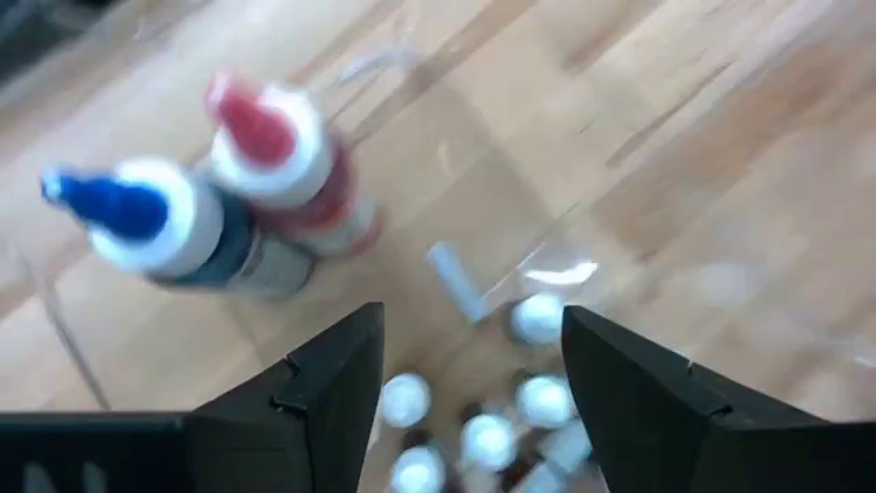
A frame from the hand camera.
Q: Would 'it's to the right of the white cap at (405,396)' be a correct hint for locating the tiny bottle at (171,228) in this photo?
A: no
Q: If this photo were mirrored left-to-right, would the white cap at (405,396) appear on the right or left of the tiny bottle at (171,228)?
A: left
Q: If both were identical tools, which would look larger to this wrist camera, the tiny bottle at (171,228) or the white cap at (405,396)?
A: the tiny bottle
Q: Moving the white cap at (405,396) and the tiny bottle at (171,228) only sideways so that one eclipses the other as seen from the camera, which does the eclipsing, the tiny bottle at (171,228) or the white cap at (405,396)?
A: the tiny bottle
